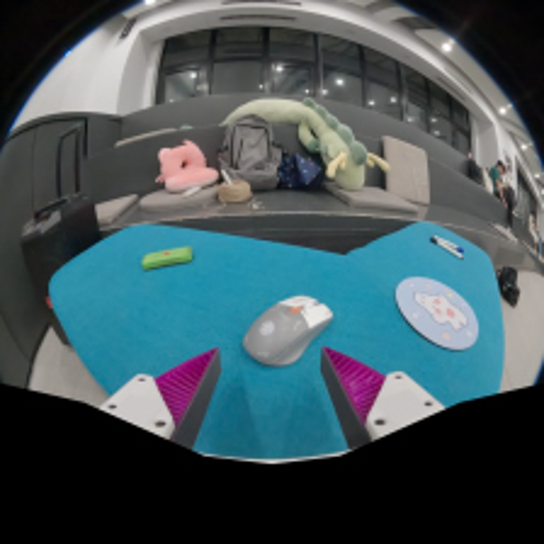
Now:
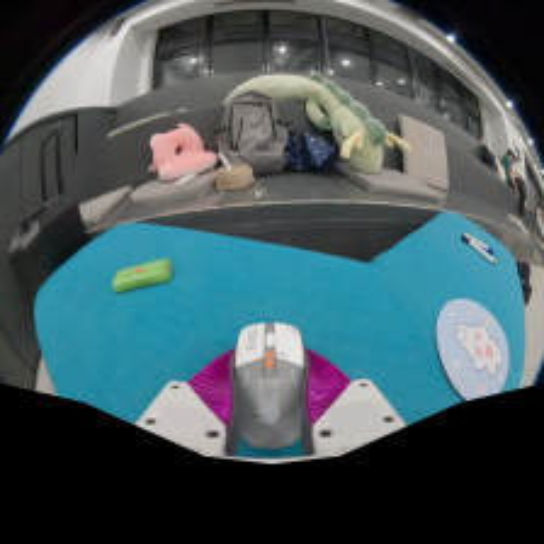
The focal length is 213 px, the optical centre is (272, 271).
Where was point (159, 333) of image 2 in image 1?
[187, 293]
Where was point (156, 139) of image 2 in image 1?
[164, 153]
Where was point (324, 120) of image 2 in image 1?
[313, 142]
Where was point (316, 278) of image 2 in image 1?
[303, 261]
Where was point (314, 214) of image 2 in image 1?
[302, 224]
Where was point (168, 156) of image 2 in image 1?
[175, 170]
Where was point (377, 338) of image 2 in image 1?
[348, 296]
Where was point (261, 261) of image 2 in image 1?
[261, 251]
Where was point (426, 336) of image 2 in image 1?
[387, 297]
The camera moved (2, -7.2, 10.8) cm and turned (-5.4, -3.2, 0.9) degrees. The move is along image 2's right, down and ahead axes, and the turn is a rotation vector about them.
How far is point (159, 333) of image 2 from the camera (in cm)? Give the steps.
Match in image 1: (187, 293)
Lens distortion: too large to triangulate
Depth: about 23.0 cm
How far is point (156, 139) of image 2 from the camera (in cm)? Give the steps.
Match in image 1: (164, 153)
Lens distortion: too large to triangulate
Depth: about 75.0 cm
